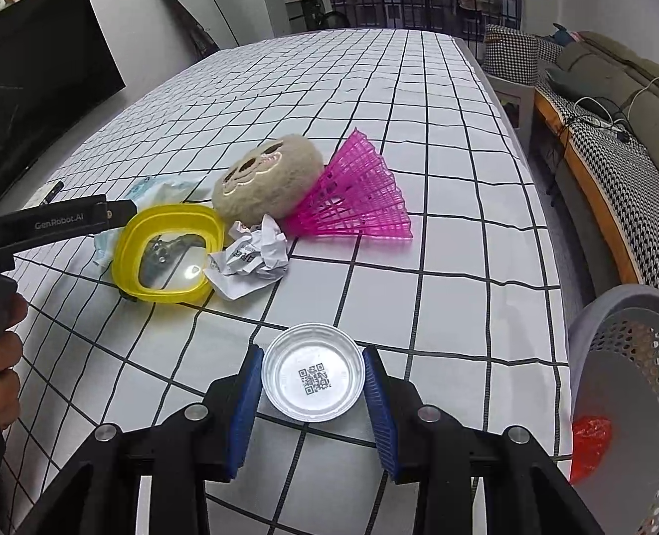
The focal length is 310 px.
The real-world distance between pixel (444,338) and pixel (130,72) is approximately 1.990 metres.
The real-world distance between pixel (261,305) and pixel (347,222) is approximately 0.067 metres.
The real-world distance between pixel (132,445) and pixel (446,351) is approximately 0.131 metres.
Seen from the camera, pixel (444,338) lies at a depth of 0.138 metres.
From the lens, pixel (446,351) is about 0.133 metres away.
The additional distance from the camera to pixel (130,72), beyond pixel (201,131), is 0.879 metres.
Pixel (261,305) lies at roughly 0.164 metres from the camera.
